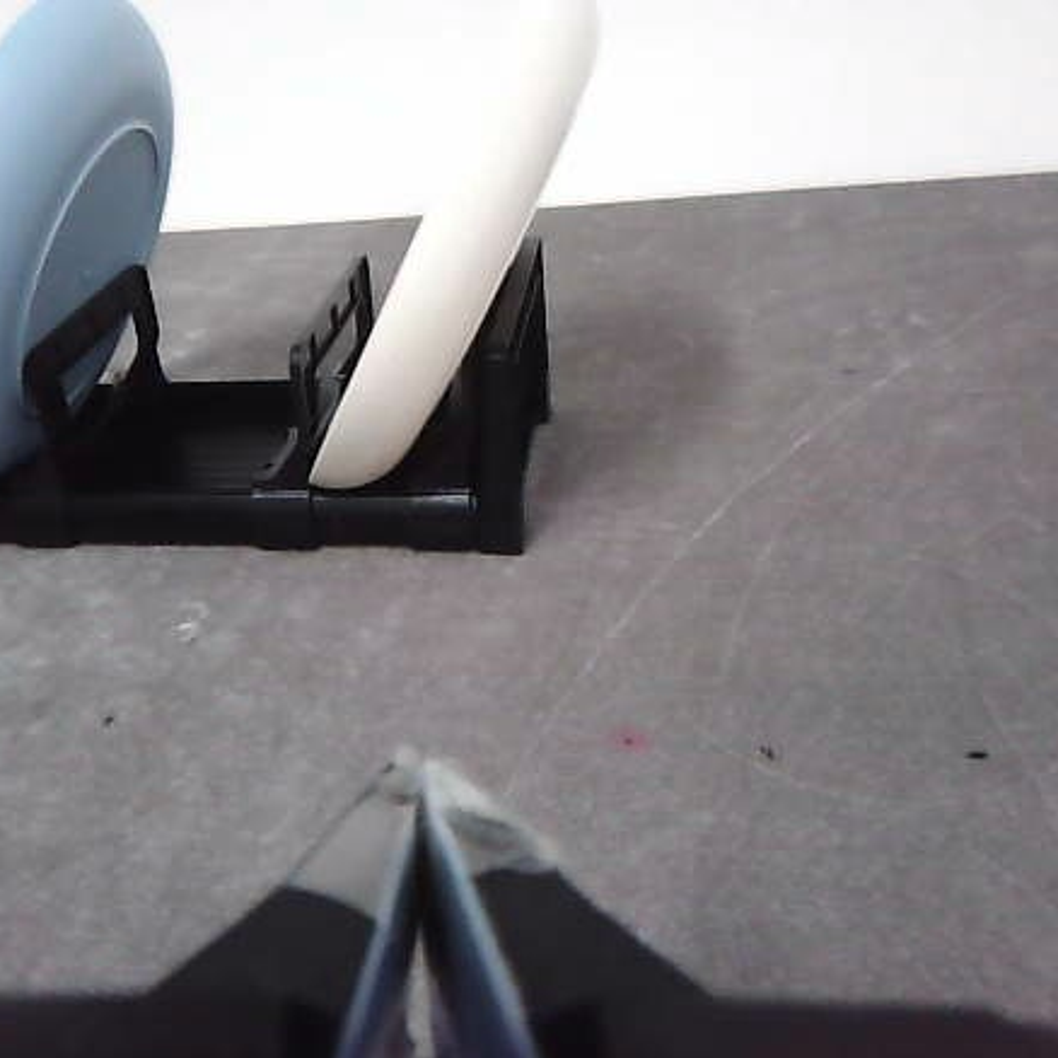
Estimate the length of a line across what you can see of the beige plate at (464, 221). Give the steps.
Real size ≈ 2.9 cm
Edges: (417, 227), (511, 266)
Size in pixels = √((511 − 417)² + (266 − 227)²) = 102 px
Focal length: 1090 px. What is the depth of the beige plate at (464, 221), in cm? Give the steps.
Distance from the camera = focal length × real size ÷ size in pixels = 1090 × 2.9 ÷ 102 = 31.0 cm
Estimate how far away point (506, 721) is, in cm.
31.9
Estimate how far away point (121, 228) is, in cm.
42.3
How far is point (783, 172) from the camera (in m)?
0.687
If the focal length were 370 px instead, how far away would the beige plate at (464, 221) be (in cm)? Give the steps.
Distance from the camera = focal length × real size ÷ size in pixels = 370 × 2.9 ÷ 102 = 10.5 cm
